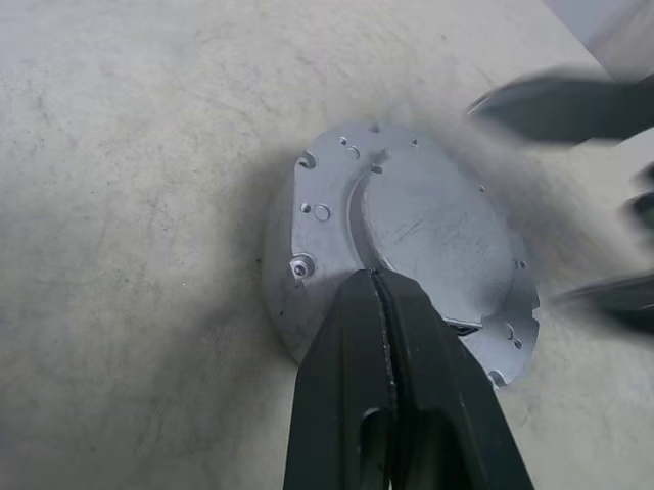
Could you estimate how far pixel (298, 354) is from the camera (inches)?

4.1 inches.

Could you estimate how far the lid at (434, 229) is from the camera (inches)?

4.8 inches.

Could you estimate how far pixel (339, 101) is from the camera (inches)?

7.1 inches.

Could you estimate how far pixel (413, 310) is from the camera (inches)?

3.0 inches.

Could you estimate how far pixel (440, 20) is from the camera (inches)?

11.0 inches.

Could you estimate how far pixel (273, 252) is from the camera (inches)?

4.4 inches.

